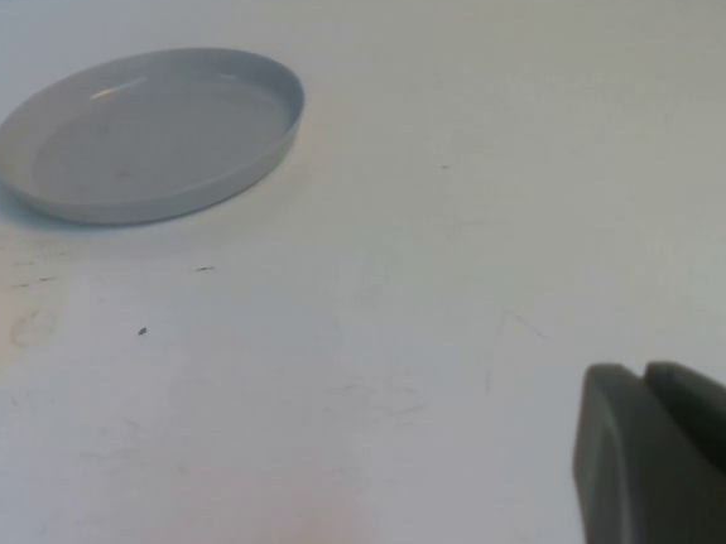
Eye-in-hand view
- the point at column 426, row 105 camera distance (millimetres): 475
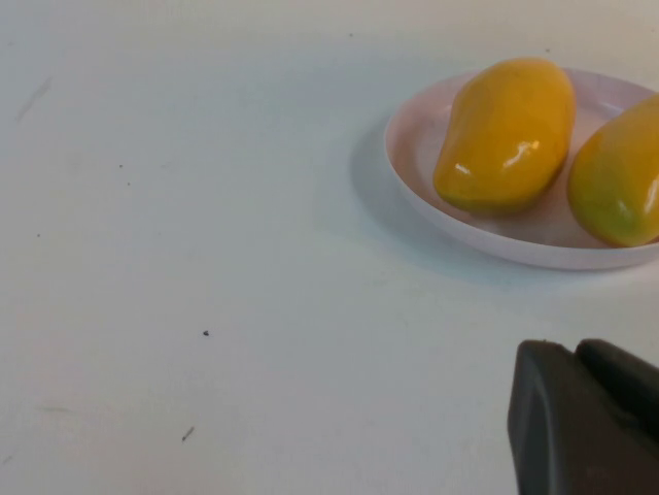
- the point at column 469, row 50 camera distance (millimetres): 490
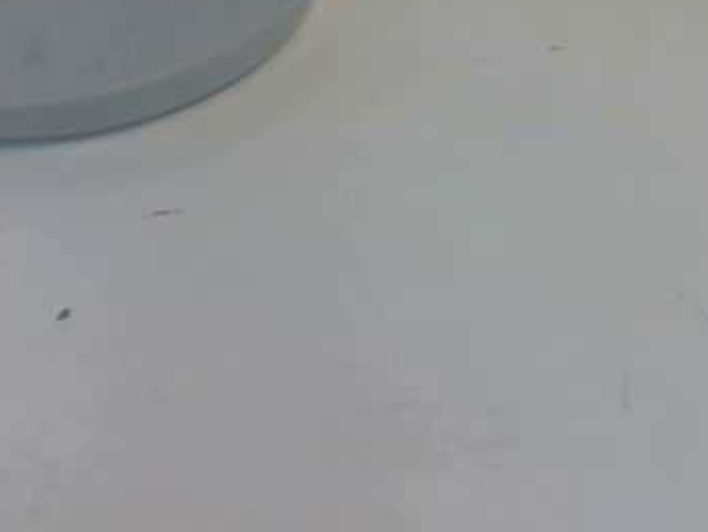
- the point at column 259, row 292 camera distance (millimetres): 338
